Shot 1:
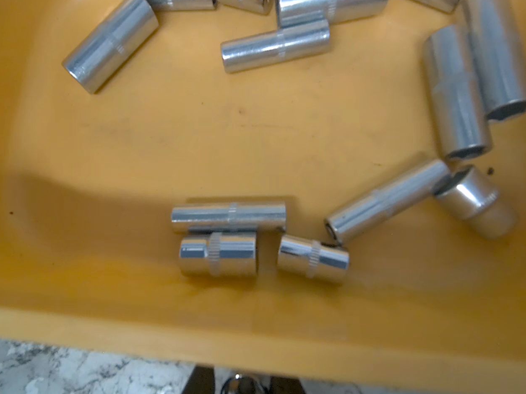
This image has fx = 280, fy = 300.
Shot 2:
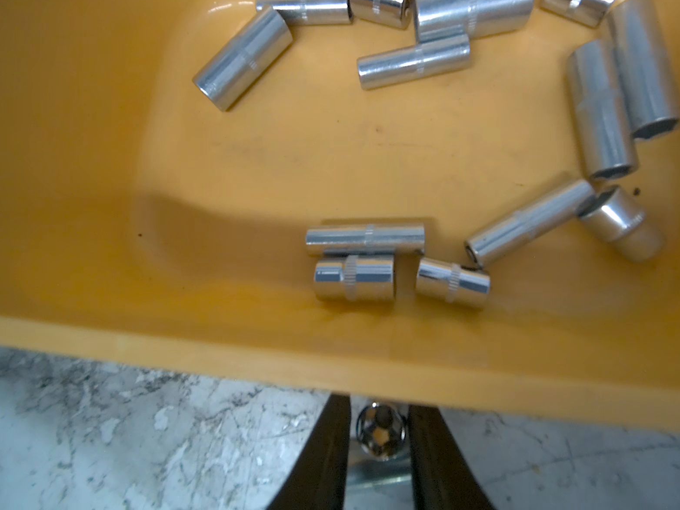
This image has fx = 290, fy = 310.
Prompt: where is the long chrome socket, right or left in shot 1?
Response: Right

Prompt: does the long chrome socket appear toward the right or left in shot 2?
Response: Right

